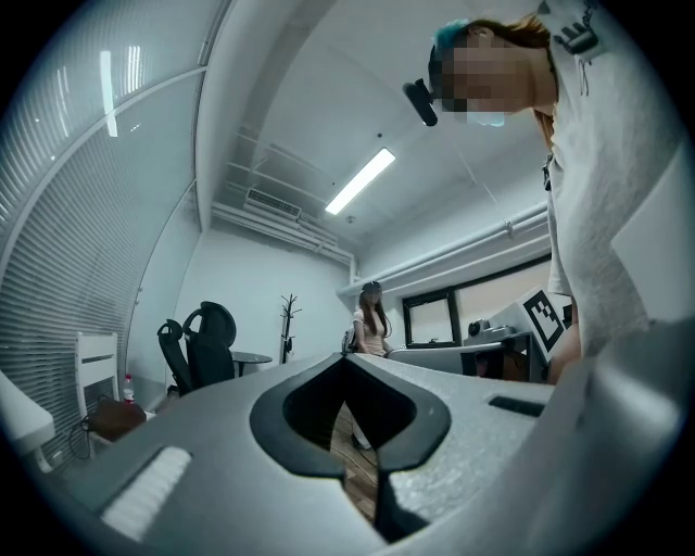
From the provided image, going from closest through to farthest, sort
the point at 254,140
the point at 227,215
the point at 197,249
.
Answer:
the point at 254,140
the point at 197,249
the point at 227,215

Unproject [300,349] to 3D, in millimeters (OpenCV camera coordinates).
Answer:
(-787, 1417, 2711)

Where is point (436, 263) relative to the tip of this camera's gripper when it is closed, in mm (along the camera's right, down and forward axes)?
(1219, -151, 1895)

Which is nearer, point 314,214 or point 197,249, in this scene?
point 197,249

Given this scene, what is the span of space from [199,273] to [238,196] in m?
1.627

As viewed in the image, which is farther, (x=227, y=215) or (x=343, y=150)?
(x=227, y=215)

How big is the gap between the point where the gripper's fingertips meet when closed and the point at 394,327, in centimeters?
308.1

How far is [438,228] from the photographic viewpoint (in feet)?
8.177

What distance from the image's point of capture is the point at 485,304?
1.863m

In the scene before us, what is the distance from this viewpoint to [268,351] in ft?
7.856

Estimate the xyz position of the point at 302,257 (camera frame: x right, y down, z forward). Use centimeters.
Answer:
(-90.5, -27.7, 347.2)

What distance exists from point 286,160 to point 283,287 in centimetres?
224.1

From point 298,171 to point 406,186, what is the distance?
6.187 ft

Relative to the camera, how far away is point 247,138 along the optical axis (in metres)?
1.786

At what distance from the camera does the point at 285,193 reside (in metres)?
2.880

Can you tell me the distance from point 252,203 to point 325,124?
1.714 meters

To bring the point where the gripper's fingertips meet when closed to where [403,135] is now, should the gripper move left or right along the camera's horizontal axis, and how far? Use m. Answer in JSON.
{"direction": "right", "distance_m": 0.810}

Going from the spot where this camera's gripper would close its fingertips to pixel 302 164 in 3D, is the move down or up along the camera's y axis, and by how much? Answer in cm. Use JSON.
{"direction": "up", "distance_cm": 172.0}

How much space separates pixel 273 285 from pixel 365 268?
202.9 cm

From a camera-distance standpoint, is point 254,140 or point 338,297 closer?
point 254,140

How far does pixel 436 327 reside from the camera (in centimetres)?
240.6

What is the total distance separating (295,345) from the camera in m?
2.693

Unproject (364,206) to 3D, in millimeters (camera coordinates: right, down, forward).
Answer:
(396, -1247, 3045)

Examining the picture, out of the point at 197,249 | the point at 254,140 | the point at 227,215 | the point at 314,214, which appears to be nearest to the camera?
the point at 254,140

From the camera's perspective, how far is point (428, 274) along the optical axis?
92.85 inches

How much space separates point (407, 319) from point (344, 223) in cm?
238.4

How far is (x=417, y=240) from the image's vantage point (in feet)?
9.158
